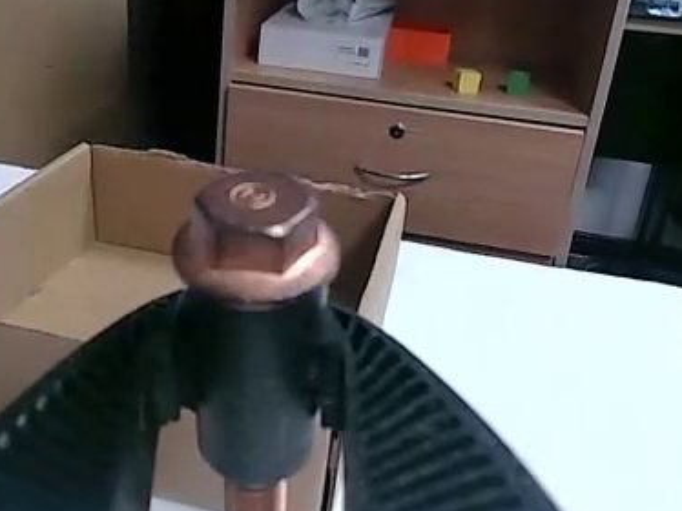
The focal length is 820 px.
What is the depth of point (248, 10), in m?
1.28
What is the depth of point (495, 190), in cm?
121.3
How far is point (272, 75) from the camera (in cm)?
124.3
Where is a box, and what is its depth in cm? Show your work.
Pixel: (343, 50)
Endpoints: (261, 34), (383, 45)
Span in the image = sqrt((383 - 261)^2 + (45 - 34)^2) = 122 px
Physical span: about 19.1 cm
Depth = focal length * physical span / span in the image = 820 * 19.1 / 122 = 128.4 cm
